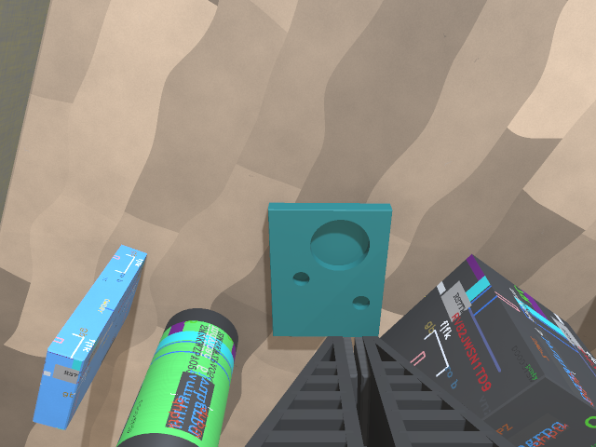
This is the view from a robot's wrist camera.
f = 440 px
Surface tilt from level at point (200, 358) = 90°
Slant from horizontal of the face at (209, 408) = 90°
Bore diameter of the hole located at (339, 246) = 4.1 cm
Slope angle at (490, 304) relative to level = 90°
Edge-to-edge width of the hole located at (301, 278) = 1.2 cm
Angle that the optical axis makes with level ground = 62°
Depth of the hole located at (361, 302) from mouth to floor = 0.5 cm
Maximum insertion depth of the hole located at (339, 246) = 0.7 cm
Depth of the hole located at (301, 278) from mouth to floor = 0.7 cm
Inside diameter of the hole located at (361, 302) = 1.3 cm
